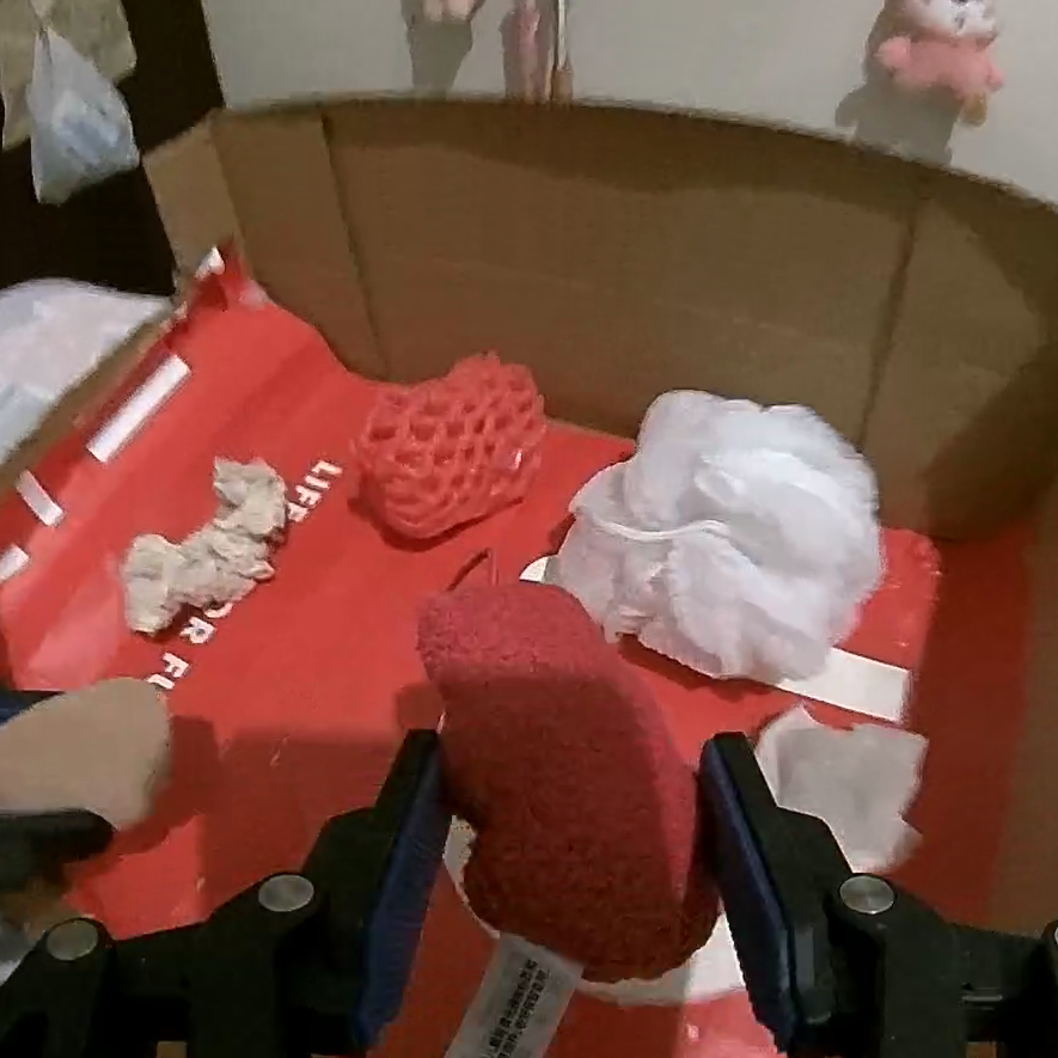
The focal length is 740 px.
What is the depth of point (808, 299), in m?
0.215
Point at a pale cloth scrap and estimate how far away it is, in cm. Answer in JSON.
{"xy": [839, 782], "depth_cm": 19.2}
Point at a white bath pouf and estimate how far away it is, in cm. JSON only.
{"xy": [734, 557], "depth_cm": 19.6}
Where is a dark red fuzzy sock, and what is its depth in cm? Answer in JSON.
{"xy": [566, 782], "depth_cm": 10.3}
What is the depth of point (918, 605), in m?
0.242
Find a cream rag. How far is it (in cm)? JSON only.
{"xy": [207, 543], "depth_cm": 24.4}
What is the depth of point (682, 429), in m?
0.213
